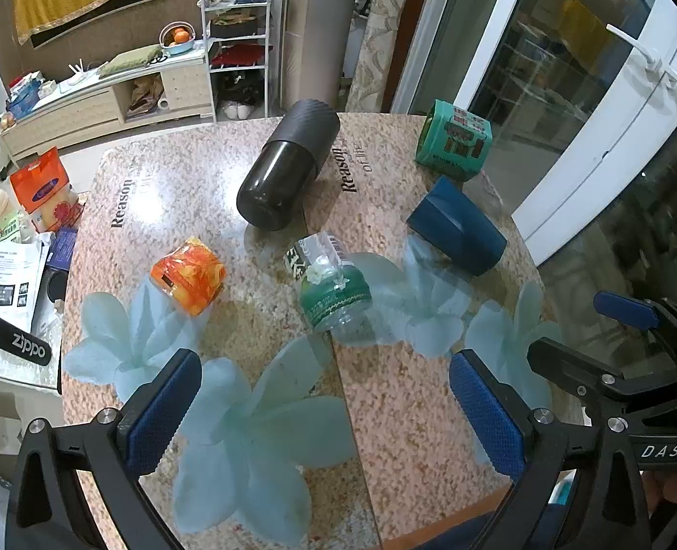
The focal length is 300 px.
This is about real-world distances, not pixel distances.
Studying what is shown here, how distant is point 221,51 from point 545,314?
185.4cm

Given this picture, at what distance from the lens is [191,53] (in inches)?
43.57

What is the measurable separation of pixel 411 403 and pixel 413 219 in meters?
0.203

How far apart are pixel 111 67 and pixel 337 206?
1716 millimetres

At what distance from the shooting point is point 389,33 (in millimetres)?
1032

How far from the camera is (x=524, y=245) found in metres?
0.400

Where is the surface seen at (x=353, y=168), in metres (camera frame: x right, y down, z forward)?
(0.021, -0.151, 0.406)

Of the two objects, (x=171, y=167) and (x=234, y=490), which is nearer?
(x=234, y=490)

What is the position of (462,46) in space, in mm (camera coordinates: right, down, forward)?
(645, -1158, 1093)

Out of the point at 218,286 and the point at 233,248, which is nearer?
the point at 218,286

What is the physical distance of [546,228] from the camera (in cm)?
65.5

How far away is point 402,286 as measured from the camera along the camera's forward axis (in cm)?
33.5

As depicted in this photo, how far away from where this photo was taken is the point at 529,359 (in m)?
0.123

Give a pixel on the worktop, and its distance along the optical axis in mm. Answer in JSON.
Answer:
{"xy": [182, 187], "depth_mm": 351}

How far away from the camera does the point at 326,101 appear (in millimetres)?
1504

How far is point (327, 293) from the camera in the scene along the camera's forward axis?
0.251m

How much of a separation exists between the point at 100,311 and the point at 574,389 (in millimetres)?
413

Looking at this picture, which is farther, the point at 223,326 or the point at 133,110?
the point at 133,110
